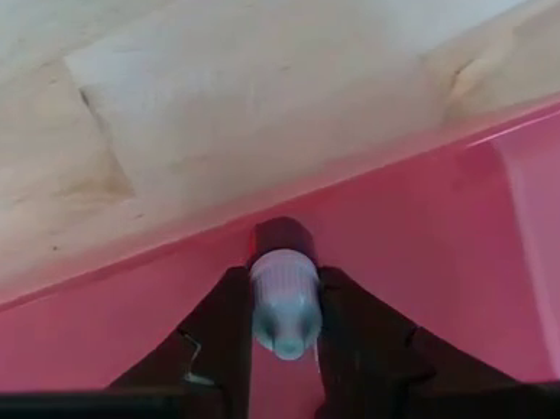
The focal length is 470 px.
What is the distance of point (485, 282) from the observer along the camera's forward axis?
0.158m

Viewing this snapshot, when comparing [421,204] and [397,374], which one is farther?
[421,204]

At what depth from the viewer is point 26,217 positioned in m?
0.132

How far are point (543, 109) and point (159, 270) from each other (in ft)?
0.423

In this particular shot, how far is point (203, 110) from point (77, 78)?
36 mm

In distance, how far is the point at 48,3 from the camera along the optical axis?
125 mm

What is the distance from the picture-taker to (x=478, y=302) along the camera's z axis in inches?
6.25

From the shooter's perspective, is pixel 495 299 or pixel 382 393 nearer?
pixel 382 393

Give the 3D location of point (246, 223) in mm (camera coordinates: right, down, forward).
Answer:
(-10, 4, 143)

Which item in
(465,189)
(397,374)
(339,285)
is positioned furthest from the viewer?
(465,189)

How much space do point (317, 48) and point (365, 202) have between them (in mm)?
48

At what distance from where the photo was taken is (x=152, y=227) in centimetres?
13.8

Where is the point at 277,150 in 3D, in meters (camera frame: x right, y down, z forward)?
(-0.001, -0.017, 0.141)

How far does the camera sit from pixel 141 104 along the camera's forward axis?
0.133m

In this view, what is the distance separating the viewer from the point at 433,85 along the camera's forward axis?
145 mm

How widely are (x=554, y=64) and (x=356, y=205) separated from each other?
0.075m

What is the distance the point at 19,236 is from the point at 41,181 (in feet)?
0.058

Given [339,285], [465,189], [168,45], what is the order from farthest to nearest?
1. [465,189]
2. [168,45]
3. [339,285]

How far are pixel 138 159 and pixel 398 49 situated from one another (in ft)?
0.273

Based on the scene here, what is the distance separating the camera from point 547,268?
0.527 feet

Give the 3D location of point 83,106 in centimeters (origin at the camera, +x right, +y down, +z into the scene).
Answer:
(-5.6, -3.0, 13.0)

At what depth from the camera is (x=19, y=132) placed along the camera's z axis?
0.129 metres

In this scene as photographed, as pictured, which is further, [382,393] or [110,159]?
[110,159]
